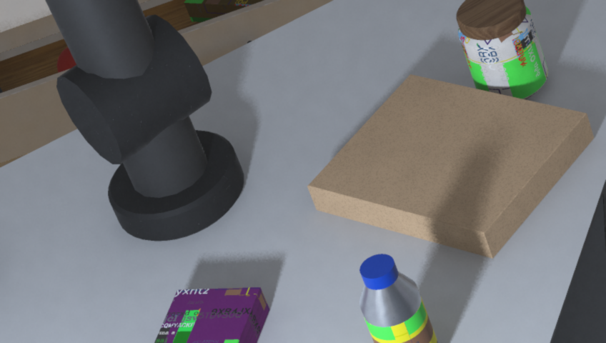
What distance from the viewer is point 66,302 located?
2288 millimetres

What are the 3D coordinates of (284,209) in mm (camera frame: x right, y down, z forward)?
(-17, 36, 2296)

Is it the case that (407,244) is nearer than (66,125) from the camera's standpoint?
Yes

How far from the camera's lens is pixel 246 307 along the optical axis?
215.4 cm

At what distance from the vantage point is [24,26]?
321.9 cm

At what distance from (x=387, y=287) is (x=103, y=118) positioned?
35.9cm

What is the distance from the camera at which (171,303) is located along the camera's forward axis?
88.18 inches

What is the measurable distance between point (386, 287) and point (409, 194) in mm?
214

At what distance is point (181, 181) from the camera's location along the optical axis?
7.555 feet

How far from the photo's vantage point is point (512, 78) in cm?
228.9

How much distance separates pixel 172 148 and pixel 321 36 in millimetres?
286

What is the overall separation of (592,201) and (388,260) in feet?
0.819

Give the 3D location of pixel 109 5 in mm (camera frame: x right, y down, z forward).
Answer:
(-175, -150, 2188)

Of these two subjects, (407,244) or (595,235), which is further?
(407,244)

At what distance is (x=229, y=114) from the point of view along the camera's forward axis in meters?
2.442

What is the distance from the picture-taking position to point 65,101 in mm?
2283

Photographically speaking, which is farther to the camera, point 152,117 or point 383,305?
point 152,117
